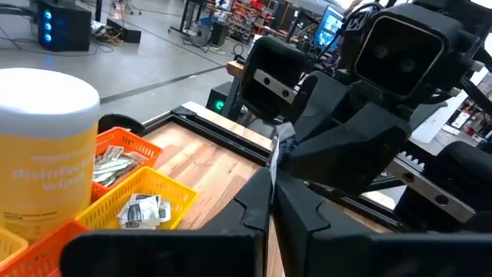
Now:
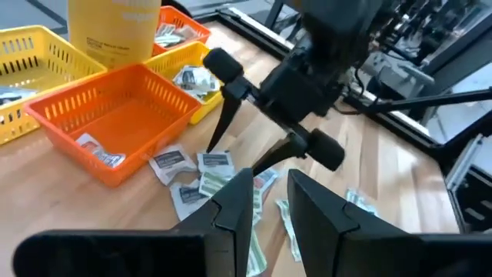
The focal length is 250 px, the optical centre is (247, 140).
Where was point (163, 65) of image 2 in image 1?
[104, 206]
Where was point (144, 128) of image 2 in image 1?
out of view
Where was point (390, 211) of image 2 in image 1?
out of view
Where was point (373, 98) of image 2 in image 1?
hidden
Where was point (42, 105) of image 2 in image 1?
out of view
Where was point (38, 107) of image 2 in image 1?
out of view
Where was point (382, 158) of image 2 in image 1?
hidden
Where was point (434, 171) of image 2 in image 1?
hidden
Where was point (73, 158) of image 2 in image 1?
out of view
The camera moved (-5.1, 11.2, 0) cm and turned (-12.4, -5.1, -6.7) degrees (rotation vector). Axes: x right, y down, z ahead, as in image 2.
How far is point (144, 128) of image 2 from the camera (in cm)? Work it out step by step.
Same point in image 1: out of view, so can't triangulate
Depth by eye ≈ 34.0 cm
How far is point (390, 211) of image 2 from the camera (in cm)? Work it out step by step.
Same point in image 1: out of view, so can't triangulate
Depth by eye ≈ 43.6 cm
